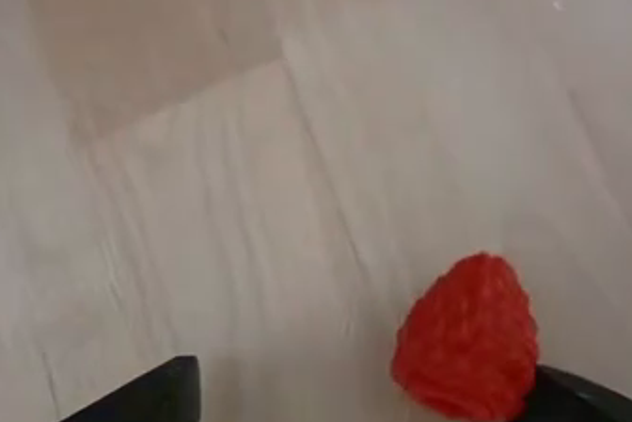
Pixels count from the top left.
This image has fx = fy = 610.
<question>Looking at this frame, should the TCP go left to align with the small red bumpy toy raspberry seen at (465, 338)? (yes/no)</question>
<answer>no</answer>
